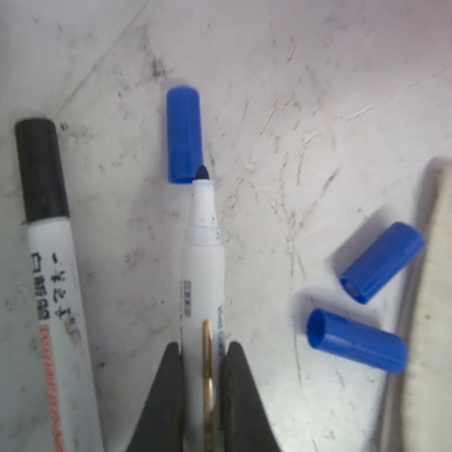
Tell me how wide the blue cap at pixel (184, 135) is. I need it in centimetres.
1.3 centimetres
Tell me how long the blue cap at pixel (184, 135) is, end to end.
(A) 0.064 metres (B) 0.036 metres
(B)
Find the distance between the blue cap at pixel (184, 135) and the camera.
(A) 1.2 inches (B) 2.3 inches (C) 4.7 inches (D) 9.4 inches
(C)
